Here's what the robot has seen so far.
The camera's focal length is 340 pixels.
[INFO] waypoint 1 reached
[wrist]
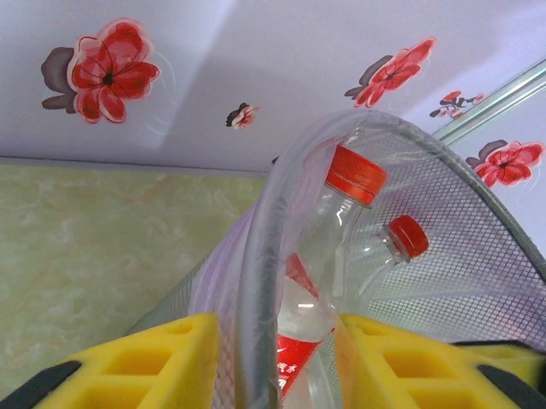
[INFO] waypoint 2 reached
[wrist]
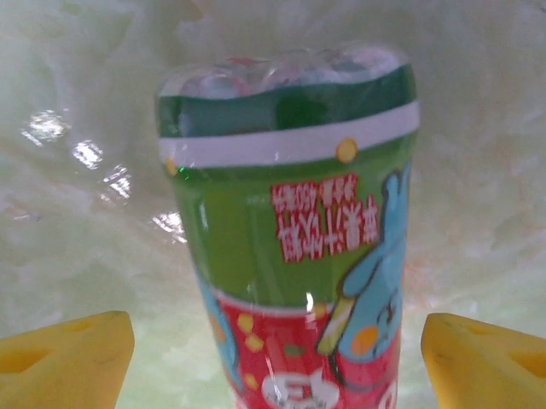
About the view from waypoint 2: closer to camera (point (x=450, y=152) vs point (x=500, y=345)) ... point (x=500, y=345)
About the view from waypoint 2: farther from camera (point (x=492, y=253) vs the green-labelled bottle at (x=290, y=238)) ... point (x=492, y=253)
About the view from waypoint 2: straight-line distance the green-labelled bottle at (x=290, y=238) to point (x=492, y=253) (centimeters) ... 13.1
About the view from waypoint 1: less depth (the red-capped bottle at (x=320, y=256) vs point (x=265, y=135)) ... red-capped bottle at (x=320, y=256)
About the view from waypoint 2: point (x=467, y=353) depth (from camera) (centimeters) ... 7.3
